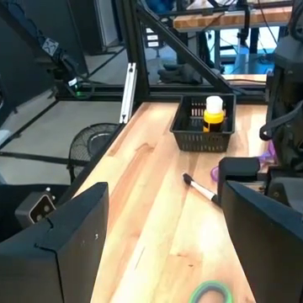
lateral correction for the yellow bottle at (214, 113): right
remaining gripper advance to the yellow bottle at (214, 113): 35.8 cm
